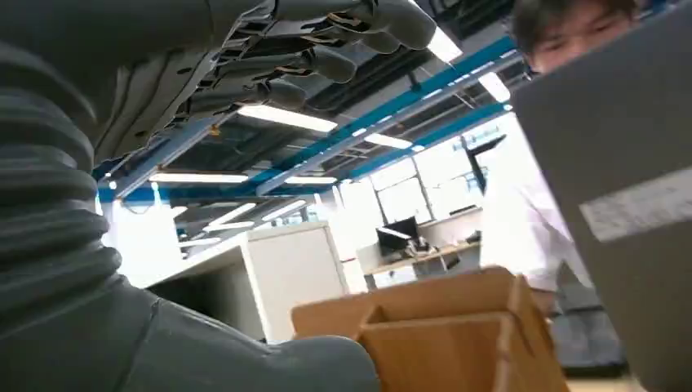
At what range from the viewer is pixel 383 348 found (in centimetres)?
19.8

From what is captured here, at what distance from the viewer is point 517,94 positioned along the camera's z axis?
24.1 cm

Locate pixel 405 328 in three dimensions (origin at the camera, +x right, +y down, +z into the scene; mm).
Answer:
(27, 69, 191)

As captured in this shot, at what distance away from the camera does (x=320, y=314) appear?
272 millimetres

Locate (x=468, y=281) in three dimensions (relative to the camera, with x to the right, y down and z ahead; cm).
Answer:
(6.6, 4.5, 20.2)

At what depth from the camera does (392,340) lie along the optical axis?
195 mm

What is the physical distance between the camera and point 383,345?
0.651 ft

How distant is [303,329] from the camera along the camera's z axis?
281 millimetres

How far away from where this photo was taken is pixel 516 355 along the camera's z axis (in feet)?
0.494

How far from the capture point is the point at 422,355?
18.7 centimetres
